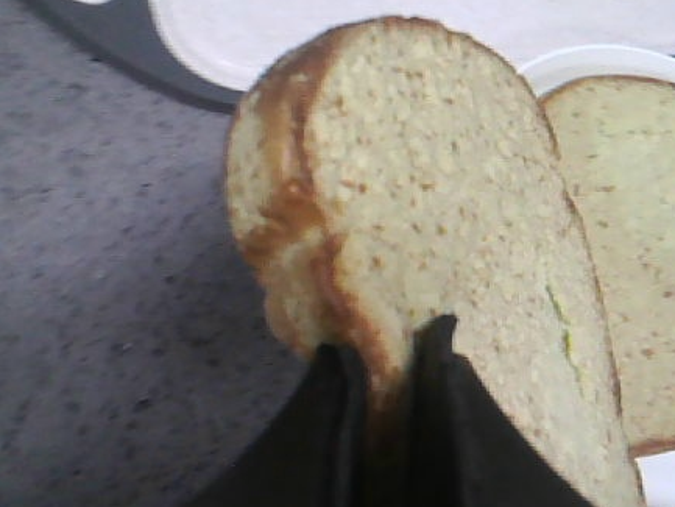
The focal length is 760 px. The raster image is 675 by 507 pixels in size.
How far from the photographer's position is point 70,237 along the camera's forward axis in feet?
0.767

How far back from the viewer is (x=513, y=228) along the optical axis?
0.154 meters

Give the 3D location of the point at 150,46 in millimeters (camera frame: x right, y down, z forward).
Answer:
(-61, -68, 256)

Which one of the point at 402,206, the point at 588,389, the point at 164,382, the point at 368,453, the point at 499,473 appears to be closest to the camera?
the point at 499,473

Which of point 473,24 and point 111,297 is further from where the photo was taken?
point 473,24

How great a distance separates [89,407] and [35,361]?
2.0cm

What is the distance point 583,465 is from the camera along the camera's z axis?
147 millimetres

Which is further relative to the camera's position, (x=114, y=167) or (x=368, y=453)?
(x=114, y=167)

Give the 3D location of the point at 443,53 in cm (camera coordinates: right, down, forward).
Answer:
(2.2, -4.1, 15.4)

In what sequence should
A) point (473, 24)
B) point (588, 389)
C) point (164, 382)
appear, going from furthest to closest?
point (473, 24)
point (164, 382)
point (588, 389)

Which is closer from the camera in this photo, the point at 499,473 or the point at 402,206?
the point at 499,473

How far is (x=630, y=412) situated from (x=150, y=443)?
0.147 meters

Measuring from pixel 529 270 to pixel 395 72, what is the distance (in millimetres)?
48

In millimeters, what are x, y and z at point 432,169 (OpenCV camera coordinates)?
(18, -16, 141)

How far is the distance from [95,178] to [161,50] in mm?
49

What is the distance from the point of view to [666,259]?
0.264 metres

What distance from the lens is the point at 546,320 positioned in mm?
153

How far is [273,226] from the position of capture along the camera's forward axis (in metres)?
0.125

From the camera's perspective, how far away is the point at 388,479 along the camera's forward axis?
11.2 cm

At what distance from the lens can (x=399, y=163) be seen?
13.5 centimetres

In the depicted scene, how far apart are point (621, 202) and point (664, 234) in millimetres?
19

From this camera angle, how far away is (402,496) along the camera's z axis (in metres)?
0.111

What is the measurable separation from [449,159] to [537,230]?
29mm
